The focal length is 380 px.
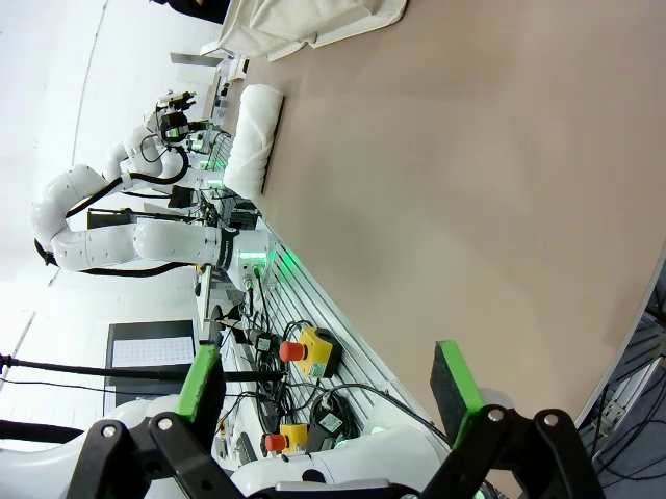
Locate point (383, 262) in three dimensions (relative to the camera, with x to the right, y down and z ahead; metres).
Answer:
(0.046, 0.005, 0.344)

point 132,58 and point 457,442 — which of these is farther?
point 132,58

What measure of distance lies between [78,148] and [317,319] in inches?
225.90

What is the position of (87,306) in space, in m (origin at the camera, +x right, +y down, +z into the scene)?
(-2.825, 0.567, 3.672)

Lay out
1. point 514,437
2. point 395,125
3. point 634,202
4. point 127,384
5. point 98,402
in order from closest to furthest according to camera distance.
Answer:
point 514,437
point 634,202
point 395,125
point 127,384
point 98,402

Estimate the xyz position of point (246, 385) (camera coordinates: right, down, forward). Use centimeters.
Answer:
(-27.3, 40.0, 110.7)

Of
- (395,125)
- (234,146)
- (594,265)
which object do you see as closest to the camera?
(594,265)

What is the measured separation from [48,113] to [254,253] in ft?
18.256

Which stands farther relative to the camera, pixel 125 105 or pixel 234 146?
pixel 125 105

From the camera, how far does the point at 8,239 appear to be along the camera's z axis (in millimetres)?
4218

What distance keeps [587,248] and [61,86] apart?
6392mm

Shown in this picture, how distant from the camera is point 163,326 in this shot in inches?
53.29

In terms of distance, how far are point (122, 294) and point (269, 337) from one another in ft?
12.803

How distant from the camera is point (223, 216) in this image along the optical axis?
2116 mm

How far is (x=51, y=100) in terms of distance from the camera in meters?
4.182

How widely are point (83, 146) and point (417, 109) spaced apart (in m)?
6.052

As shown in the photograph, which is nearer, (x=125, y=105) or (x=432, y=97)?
(x=432, y=97)

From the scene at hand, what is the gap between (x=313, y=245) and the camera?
19.16 inches

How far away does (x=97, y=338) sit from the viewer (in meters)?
3.307

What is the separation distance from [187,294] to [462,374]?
4.811 m

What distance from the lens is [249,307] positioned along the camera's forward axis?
116.1cm

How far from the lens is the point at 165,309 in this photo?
162.04 inches

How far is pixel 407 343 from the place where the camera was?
0.990ft
